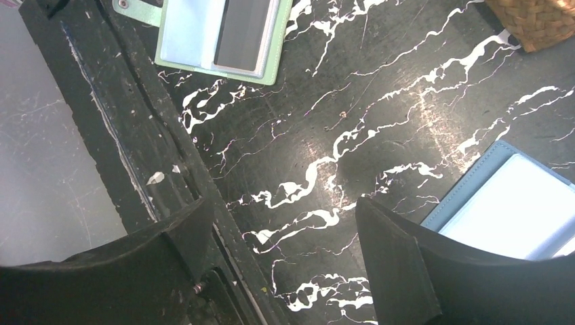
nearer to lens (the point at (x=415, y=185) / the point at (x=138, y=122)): point at (x=415, y=185)
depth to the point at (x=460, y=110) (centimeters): 25
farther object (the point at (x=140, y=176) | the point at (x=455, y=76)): point at (x=140, y=176)
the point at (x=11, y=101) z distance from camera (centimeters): 45
